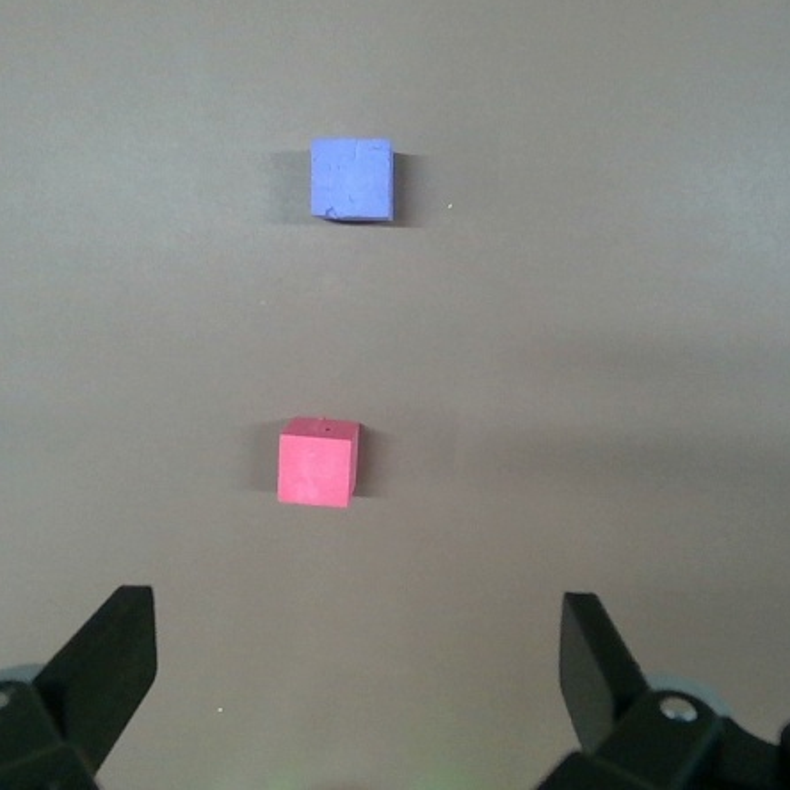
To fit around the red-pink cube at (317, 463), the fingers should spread 6.7 cm.
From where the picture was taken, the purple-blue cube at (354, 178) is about 53.4 cm away.
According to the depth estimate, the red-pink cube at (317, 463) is 57.4 cm from the camera.
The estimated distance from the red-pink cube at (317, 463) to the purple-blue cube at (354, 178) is 23.2 cm.
